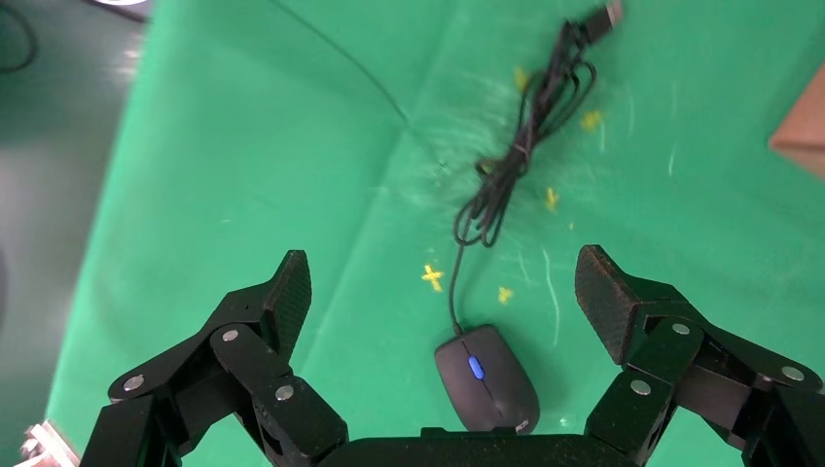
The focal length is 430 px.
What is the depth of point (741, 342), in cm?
9.8
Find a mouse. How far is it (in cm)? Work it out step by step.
Position in the image: (486, 377)
Edge pixels: (450, 399), (520, 365)
Apparent span = √((520 − 450)² + (399 − 365)²) = 78 px
True span ≈ 5.8 cm
Depth = focal length × true span ÷ apparent span = 430 × 5.8 ÷ 78 = 32.0 cm
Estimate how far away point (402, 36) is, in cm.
25.4
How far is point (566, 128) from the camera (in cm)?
28.3
